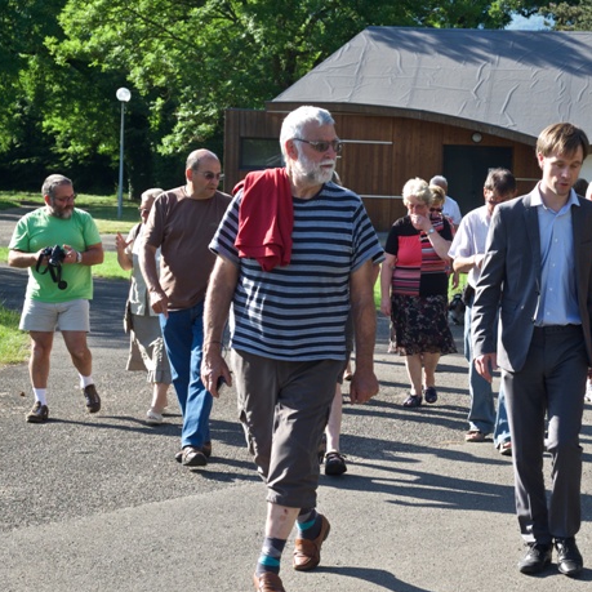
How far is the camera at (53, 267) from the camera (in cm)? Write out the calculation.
Edge pixels: (59, 245), (59, 289)
True size: about 28.3 cm
Size in the image = 289 - 245 = 44 px
Focal length: about 1690 px
Depth = focal length * true size / size in the image = 1690 * 28.3 / 44 = 1087.0 cm
